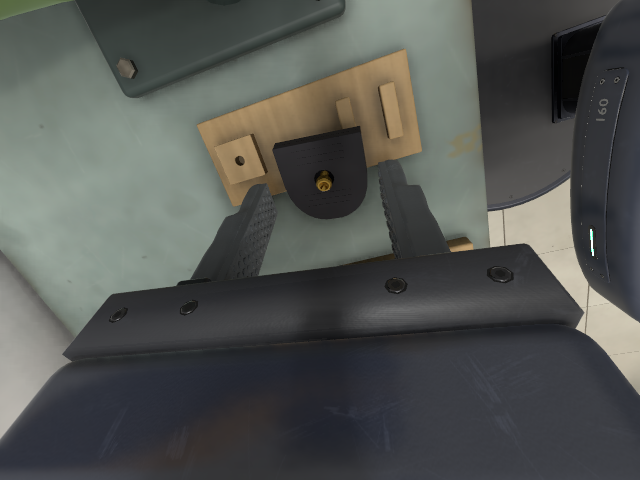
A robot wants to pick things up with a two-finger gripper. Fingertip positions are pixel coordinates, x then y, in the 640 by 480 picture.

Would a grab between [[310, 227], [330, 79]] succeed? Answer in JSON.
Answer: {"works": true}

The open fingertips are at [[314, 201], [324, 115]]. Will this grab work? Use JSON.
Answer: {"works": false, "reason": "too_narrow"}

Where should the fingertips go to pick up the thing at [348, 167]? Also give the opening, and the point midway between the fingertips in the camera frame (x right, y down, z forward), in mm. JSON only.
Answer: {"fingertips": [[266, 176], [383, 154]], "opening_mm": 72, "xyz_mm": [2, -45, 172]}

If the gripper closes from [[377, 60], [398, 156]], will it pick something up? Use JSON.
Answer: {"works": true}

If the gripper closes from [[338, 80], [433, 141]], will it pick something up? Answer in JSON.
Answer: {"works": false, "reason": "blocked"}

